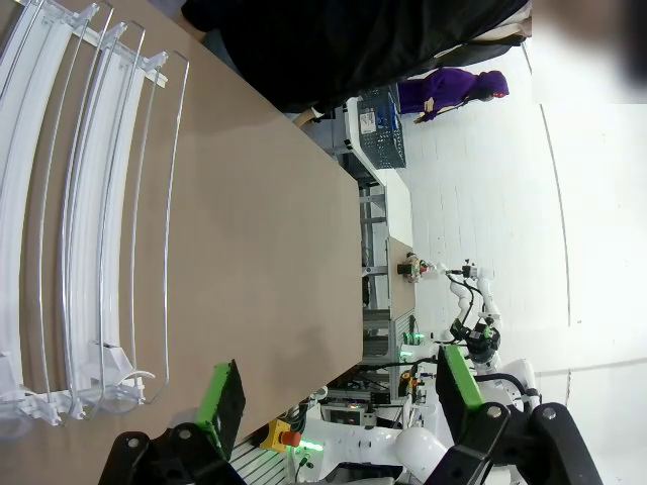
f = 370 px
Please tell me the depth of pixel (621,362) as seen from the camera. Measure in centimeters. 327.9 cm
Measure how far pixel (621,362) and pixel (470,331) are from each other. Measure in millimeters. 4095 mm
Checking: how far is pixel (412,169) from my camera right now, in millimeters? 4621 mm
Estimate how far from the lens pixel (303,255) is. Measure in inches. 30.7 in
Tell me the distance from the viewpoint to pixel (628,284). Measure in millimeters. 3353 mm
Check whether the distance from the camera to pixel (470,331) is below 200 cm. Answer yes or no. yes
